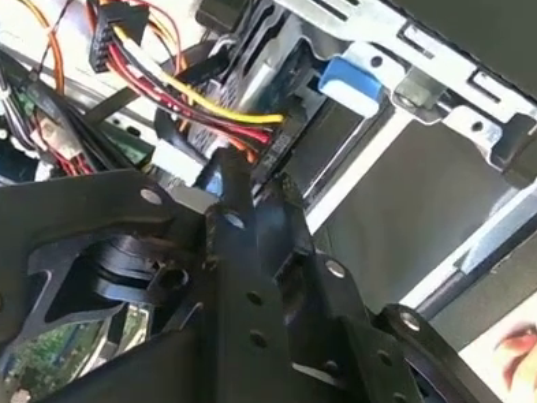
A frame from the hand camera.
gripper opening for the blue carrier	1.1 cm.
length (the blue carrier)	1.7 cm.
